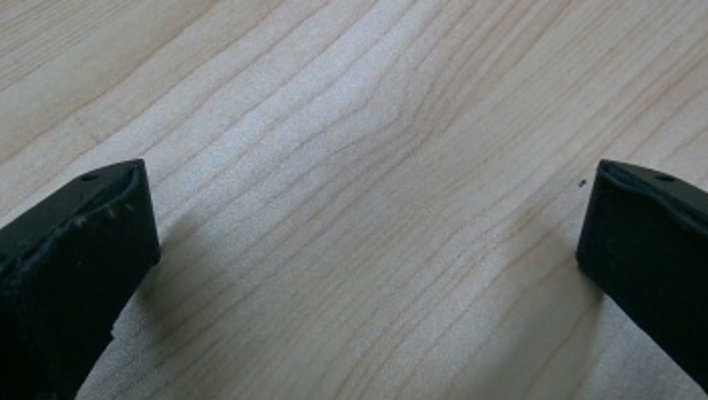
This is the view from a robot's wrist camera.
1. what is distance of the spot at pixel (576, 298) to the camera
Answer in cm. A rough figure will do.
10 cm
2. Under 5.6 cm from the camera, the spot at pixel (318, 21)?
No
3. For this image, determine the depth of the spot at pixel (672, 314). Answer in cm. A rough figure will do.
7 cm
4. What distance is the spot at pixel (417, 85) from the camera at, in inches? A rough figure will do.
4 in
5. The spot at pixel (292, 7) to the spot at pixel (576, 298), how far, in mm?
103 mm
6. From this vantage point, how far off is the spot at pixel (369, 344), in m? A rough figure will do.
0.09 m
